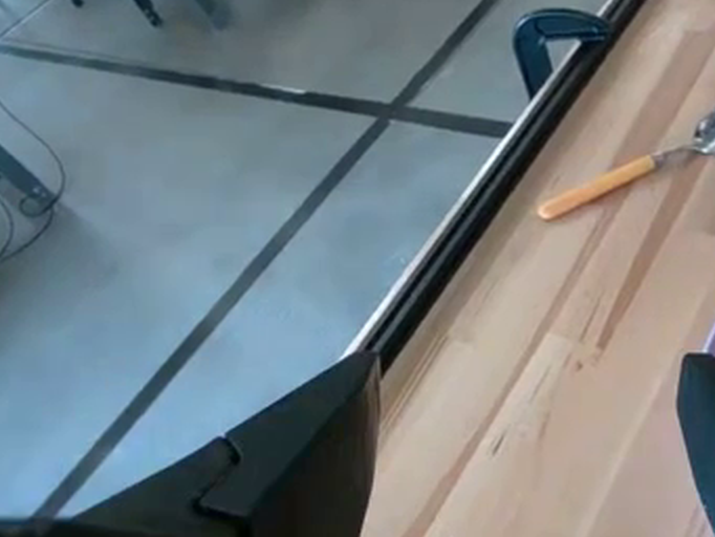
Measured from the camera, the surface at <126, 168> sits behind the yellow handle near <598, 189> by 239.2 centimeters.
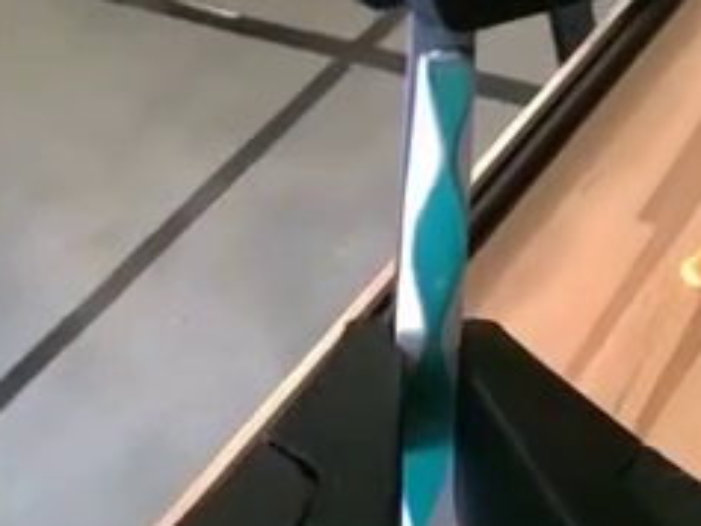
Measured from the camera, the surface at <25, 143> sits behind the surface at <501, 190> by 203.6 centimeters.
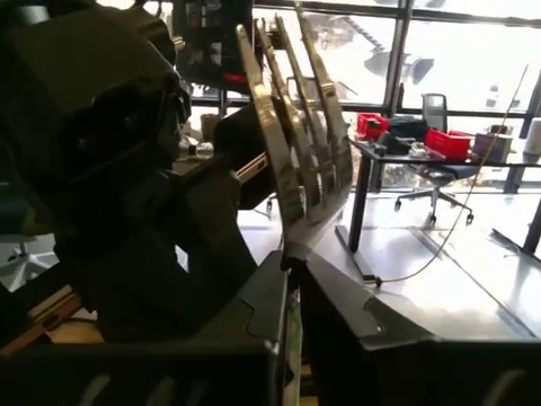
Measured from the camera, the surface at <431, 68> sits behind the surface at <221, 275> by 367.9 centimeters.
